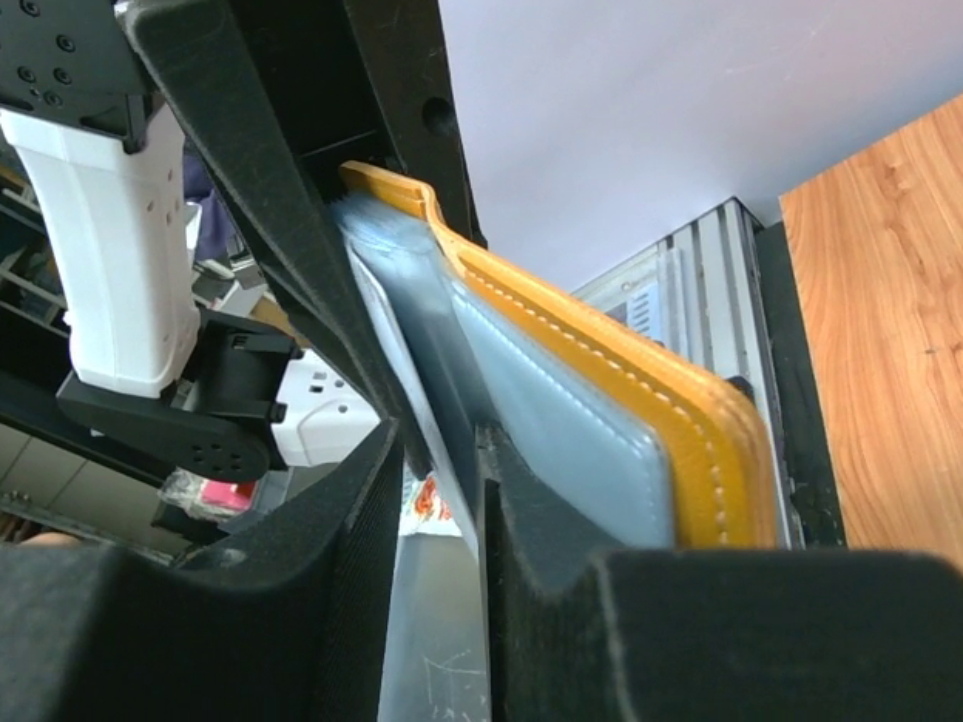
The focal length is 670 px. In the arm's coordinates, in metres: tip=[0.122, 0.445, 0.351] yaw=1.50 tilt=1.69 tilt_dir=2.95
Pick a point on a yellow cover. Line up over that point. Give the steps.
Yellow cover: at (702, 417)
Where the gripper would land: below the image
Offset right in the image ≈ 0.060 m
Offset up in the image ≈ -0.040 m (measured in the arm's xy plane; from this camera angle, the point appears above the landing spot)
Image right, in the arm's axes = (cos(yaw), sin(yaw)) = (cos(1.50), sin(1.50)) = (0.071, 0.997)
Image up, in the arm's axes = (-sin(yaw), cos(yaw)) = (-0.997, 0.071)
Move = offset right × image right + offset up × image up = 0.060 × (0.071, 0.997) + (-0.040) × (-0.997, 0.071) = (0.044, 0.057) m
Target = tip + move = (0.122, 0.445) + (0.044, 0.057) = (0.166, 0.502) m
Distance to move = √(0.044² + 0.057²) = 0.072 m
Already lined up (within 0.02 m)? 0.072 ≥ 0.02, so no
